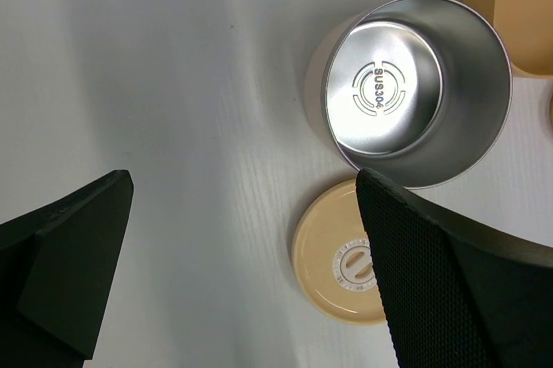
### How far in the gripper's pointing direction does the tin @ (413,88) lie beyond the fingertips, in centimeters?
The tin @ (413,88): 12.4 centimeters.

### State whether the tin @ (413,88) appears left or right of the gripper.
That's right.

